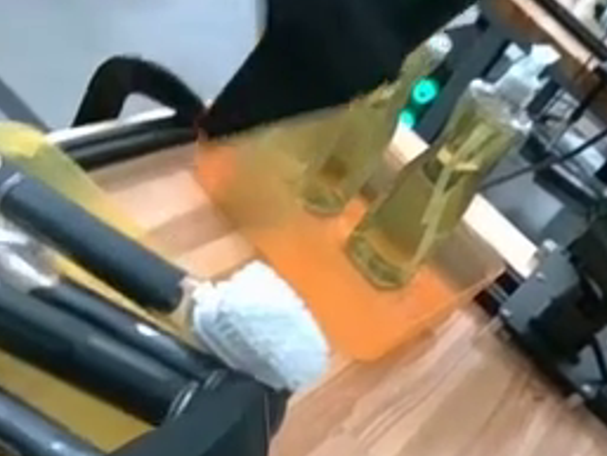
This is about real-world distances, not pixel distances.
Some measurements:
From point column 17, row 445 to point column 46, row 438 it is 0.5 in.
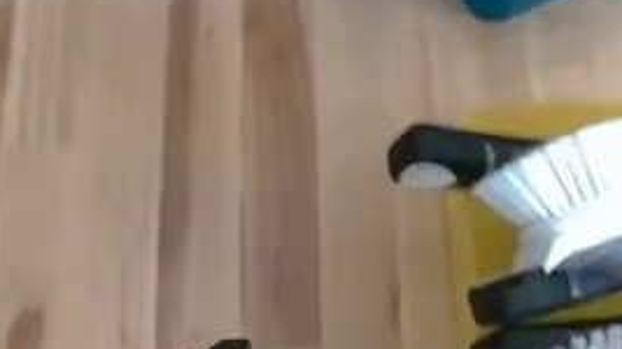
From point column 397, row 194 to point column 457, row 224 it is 1.5 in.
